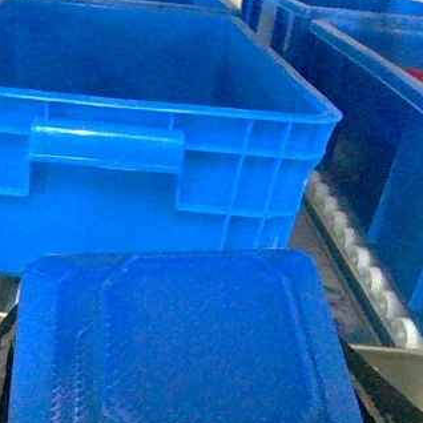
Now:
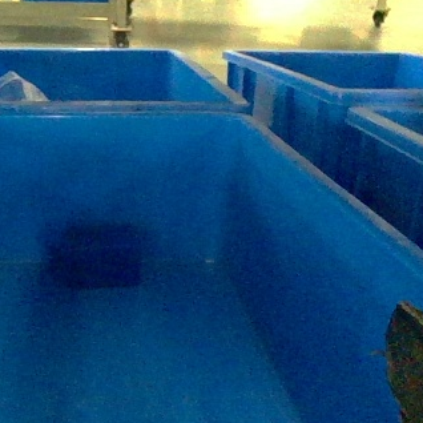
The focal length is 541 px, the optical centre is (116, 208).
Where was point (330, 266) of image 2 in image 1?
[258, 94]
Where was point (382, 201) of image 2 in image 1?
[319, 82]
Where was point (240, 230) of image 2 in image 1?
[220, 95]
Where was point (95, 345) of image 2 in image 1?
hidden
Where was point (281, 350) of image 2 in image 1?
hidden
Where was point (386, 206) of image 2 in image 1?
[321, 85]
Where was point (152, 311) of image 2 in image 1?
hidden
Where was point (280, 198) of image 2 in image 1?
[242, 64]
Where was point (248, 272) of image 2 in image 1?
hidden
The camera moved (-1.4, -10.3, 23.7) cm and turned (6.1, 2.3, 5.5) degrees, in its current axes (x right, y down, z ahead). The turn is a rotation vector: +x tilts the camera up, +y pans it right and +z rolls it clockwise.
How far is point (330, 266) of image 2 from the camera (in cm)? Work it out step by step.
In image 1: (258, 94)
Lens distortion: small
With the camera's turn undone = (258, 94) rotated by (-6.1, -2.3, -5.5) degrees = (224, 142)
Disparity in y = 142 - 266 = -124 px
Pixels from centre = 142 - 208 = -66 px
Depth = (focal length * move down - pixels from centre * move ahead) / disparity = (541 * (-10.3) - (-66) * 23.7) / (-124) = (-5572.3 - (-1564.2)) / (-124) = -4008.1 / (-124) = 32.3 cm
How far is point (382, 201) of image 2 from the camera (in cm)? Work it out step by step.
In image 1: (319, 82)
Lens distortion: small
With the camera's turn undone = (319, 82) rotated by (-6.1, -2.3, -5.5) degrees = (281, 126)
Disparity in x = 281 - 382 = -101 px
Pixels from centre = 281 - 116 = 165 px
Depth = (focal length * move right - pixels from centre * move ahead) / disparity = (541 * (-1.4) - 165 * 23.7) / (-101) = (-757.4 - 3910.5) / (-101) = -4667.9 / (-101) = 46.2 cm
